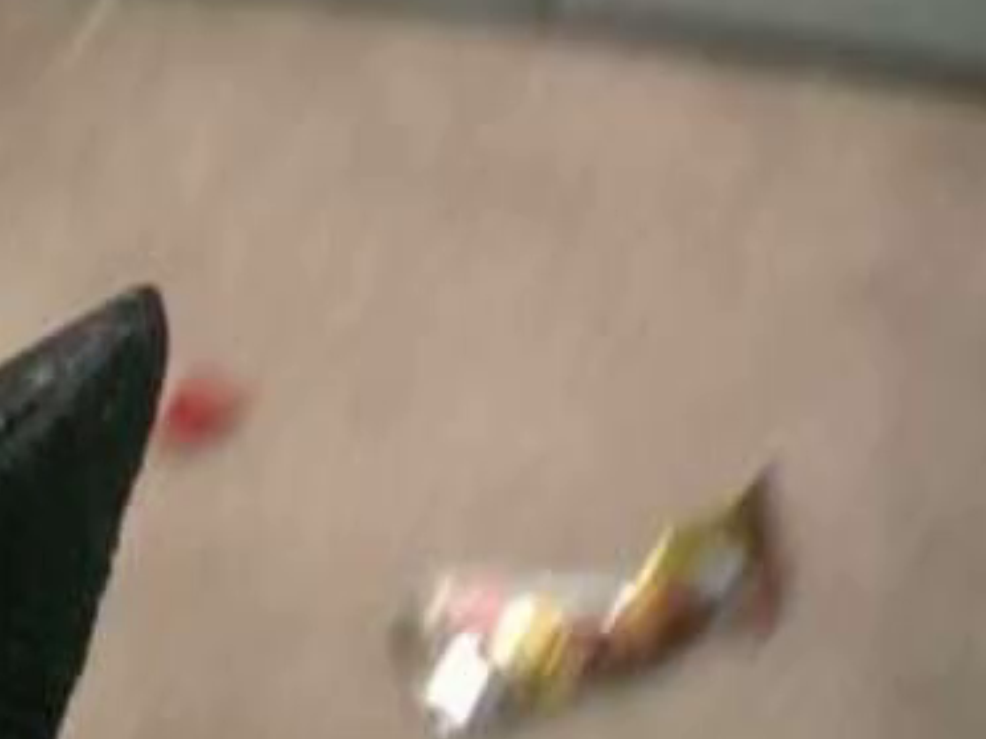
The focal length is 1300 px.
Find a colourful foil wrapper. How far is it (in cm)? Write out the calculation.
Position in the image: (504, 642)
Edge pixels: (407, 667), (780, 555)
Span in the image = sqrt((780 - 407)^2 + (667 - 555)^2) = 389 px
True span: about 21.6 cm
Depth = focal length * true span / span in the image = 1300 * 21.6 / 389 = 72.2 cm
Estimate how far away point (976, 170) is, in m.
1.031
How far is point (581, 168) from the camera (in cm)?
101.3
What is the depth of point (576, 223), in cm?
96.6
